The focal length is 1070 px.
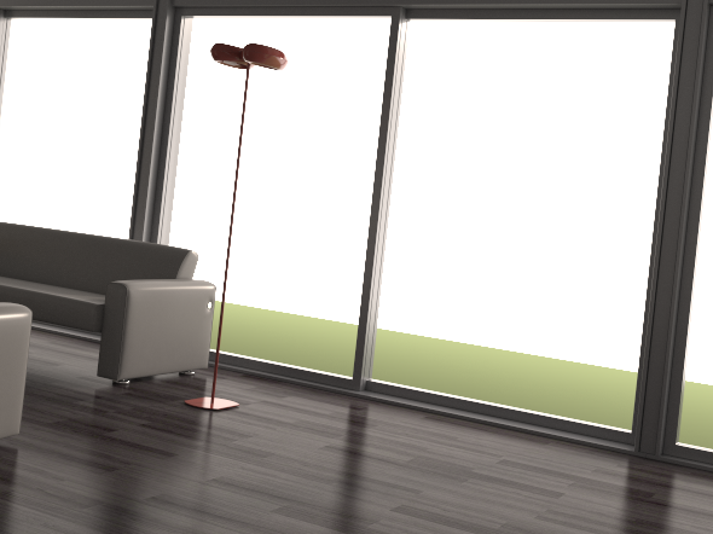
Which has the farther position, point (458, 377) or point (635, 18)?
point (458, 377)

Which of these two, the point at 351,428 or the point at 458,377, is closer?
the point at 351,428

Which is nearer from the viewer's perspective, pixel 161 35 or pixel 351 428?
pixel 351 428

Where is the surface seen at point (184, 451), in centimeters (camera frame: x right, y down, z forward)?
(-70, 74, 434)

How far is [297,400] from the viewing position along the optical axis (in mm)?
5753

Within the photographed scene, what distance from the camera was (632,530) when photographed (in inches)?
158

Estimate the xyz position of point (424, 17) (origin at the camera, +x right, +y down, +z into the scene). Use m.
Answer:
(0.39, -1.42, 6.06)

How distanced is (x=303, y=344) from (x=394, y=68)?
8.78 ft

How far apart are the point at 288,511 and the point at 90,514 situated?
2.24ft

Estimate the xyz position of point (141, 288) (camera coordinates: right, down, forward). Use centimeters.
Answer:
(-113, 11, 558)

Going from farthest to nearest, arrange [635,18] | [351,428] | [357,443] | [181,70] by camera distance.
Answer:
[181,70] > [635,18] > [351,428] > [357,443]

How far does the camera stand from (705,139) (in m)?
5.31

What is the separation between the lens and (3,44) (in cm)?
758

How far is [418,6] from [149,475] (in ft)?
10.6

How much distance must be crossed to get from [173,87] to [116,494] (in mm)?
3701

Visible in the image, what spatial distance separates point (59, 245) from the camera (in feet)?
21.4

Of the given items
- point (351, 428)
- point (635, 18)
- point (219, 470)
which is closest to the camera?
point (219, 470)

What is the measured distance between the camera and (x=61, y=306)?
5.59 metres

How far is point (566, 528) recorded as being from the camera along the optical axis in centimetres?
393

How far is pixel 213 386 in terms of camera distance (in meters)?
5.34

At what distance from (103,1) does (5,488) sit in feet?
14.1

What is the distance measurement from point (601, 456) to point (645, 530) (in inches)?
49.3

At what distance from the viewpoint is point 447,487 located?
4299mm
